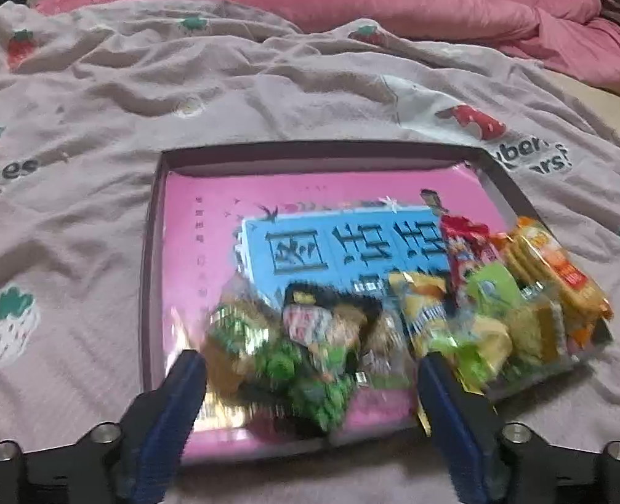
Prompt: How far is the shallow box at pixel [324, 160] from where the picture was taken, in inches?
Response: approx. 12.5 in

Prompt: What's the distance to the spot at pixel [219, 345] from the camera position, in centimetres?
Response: approx. 18.0 cm

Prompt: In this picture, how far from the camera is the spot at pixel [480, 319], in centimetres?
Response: approx. 19.2 cm

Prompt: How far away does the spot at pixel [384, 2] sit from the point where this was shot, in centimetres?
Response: approx. 59.4 cm

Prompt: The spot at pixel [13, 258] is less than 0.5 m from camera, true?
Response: yep

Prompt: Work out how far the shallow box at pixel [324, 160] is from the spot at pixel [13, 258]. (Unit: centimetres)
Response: approx. 26.1 cm

